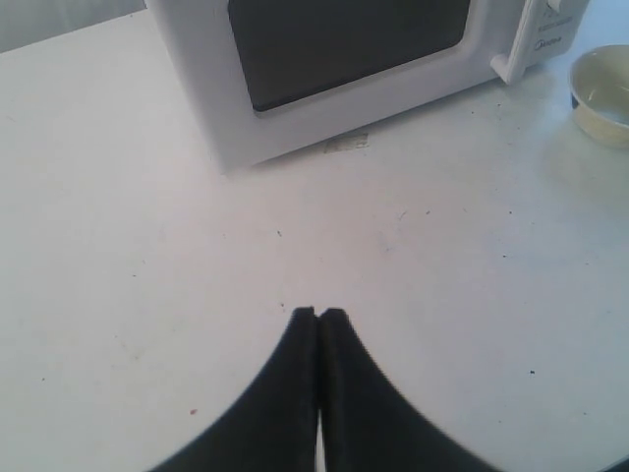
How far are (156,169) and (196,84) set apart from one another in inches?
6.84

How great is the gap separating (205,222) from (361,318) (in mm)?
186

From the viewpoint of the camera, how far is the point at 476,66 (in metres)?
0.515

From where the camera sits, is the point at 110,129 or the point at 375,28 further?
the point at 110,129

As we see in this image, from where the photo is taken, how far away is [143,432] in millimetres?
373

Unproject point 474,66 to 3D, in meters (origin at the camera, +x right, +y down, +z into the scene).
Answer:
(0.170, -0.156, 0.514)

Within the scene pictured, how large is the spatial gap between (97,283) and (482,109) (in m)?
0.448

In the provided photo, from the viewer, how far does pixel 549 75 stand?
1.912 ft

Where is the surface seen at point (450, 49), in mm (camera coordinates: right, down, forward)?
(138, -164, 487)

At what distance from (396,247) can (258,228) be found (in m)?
0.136

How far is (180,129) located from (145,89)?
0.316 ft

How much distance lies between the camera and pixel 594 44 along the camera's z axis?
1.992ft

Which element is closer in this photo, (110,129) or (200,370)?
(200,370)

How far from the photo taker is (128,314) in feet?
1.428

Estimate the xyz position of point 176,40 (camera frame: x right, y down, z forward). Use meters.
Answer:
(-0.101, -0.128, 0.360)

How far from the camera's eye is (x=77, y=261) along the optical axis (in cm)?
47.4

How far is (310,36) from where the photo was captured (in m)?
0.405

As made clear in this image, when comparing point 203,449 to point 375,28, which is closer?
point 203,449

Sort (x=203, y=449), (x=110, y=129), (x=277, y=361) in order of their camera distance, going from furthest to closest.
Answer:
(x=110, y=129), (x=277, y=361), (x=203, y=449)

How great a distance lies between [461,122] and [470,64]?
65 millimetres

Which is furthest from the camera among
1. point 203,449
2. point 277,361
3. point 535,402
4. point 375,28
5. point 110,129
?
point 110,129

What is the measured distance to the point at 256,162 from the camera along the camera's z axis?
0.497 meters

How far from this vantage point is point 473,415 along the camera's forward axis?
0.360 meters
